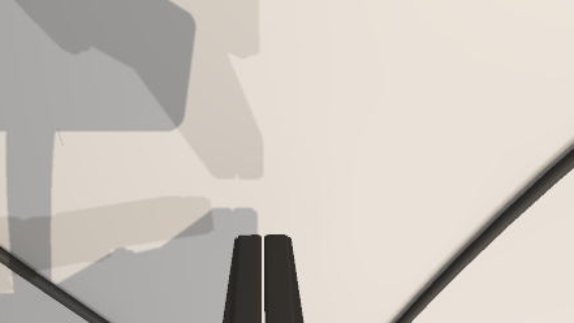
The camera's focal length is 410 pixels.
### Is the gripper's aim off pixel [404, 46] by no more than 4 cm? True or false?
False

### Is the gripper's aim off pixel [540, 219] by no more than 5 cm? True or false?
False

